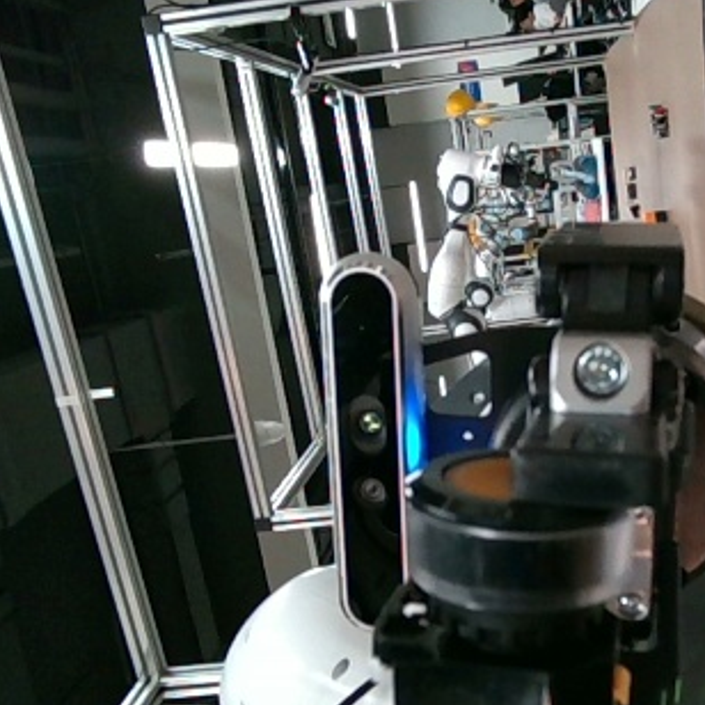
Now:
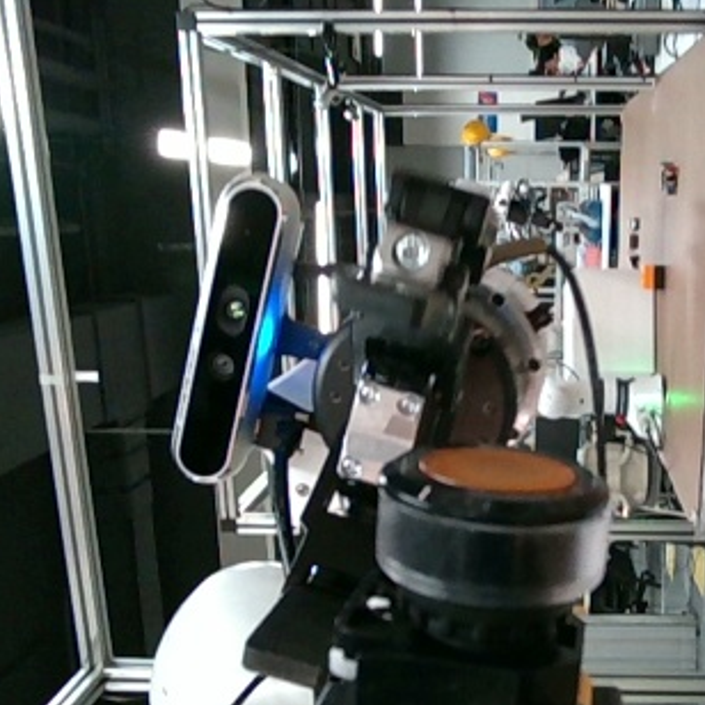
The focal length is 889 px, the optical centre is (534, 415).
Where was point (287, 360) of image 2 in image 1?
moved
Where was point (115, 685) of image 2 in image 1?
[174, 693]
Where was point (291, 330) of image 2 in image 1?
moved
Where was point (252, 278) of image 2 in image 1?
moved
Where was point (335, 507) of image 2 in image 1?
moved
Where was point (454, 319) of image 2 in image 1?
moved
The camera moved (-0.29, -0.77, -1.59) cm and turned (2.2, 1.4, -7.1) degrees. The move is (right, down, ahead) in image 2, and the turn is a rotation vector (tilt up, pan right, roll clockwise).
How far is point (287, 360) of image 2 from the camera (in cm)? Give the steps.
In image 1: it moved, so can't triangulate
Estimated depth ≈ 33.9 cm
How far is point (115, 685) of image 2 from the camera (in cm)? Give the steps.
In image 1: (174, 693)
Lens distortion: small
Without the rotation = (174, 693) rotated by (-2.2, -1.4, 7.1) degrees = (109, 685)
Parallax in x = 109 − 115 = -6 px, too small to triangulate
Estimated depth ≈ 155.0 cm
